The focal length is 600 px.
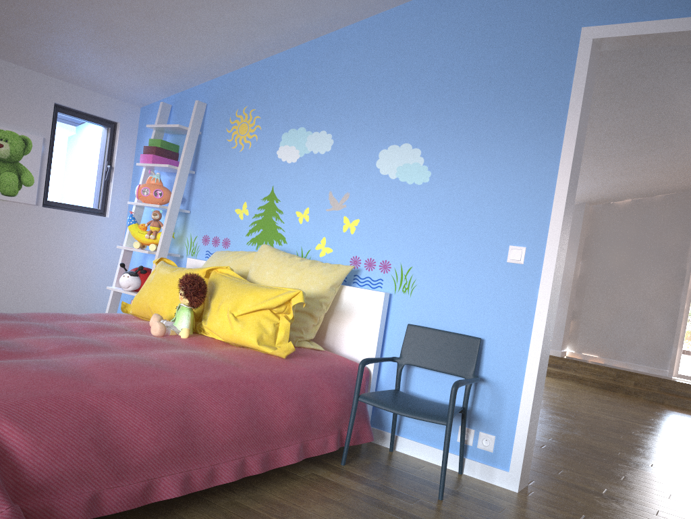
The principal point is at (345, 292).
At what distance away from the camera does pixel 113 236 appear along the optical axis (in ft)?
14.5

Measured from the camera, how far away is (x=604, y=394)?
7.70m

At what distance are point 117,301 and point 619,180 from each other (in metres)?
6.10

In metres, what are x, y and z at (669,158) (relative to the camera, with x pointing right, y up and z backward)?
(3.50, 1.45, -6.47)

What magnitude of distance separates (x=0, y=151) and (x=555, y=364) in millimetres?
7493

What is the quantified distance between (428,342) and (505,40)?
1.51 metres

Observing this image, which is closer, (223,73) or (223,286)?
(223,286)

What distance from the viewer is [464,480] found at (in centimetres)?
282

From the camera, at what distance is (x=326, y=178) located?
3459 millimetres

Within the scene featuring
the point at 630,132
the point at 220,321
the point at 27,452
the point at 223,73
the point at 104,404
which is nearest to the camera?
the point at 27,452

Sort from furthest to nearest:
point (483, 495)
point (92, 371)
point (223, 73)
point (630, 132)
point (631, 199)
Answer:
point (631, 199) > point (630, 132) > point (223, 73) > point (483, 495) > point (92, 371)

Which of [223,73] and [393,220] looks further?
[223,73]

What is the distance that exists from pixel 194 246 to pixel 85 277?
89cm

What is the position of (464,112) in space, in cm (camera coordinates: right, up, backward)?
(60, 90, -299)

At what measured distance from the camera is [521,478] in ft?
9.12

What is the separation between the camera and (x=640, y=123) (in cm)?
530

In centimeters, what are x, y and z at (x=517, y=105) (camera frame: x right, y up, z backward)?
(82, 89, -284)

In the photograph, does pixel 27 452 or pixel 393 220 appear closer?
pixel 27 452

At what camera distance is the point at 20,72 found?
3726mm

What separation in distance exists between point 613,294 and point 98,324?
7672 millimetres

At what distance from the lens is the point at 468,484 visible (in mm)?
2770

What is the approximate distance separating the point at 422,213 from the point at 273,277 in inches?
33.4

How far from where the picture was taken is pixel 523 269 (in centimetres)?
279
